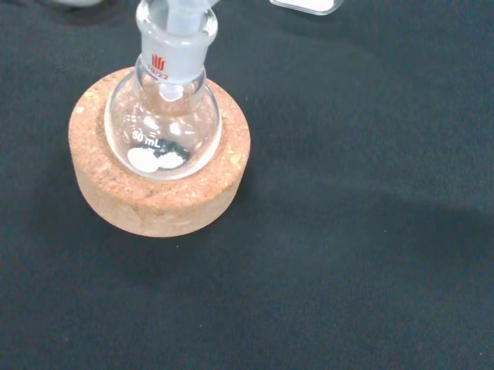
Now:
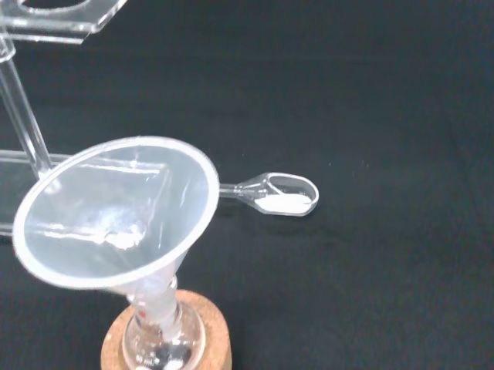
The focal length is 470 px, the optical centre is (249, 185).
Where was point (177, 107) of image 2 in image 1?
out of view
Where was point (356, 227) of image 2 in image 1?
[385, 40]
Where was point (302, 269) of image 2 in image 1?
[321, 77]
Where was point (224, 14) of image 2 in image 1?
out of view
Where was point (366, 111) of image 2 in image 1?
out of view
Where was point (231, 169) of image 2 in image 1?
out of view
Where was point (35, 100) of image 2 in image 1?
out of view
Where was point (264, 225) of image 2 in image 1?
[273, 18]
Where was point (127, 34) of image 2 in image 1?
out of view
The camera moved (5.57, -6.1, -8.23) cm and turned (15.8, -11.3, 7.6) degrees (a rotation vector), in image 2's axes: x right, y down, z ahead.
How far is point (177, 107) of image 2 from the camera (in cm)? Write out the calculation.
In image 1: out of view, so can't triangulate
Depth ≈ 53.0 cm
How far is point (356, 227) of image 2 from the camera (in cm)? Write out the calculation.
In image 1: (385, 40)
Lens distortion: small
With the camera's turn undone = (385, 40) rotated by (-15.8, 11.3, -7.6) degrees = (470, 145)
Shift in x = 470 - 356 = 114 px
Pixels from centre = 470 - 249 = 221 px
Depth = (focal length × move right - pixels from centre × move ahead) / shift = (470 × 5.57 - 221 × (-8.23)) / 114 = (2617.9 - (-1818.83)) / 114 = 4436.73 / 114 = 38.9 cm
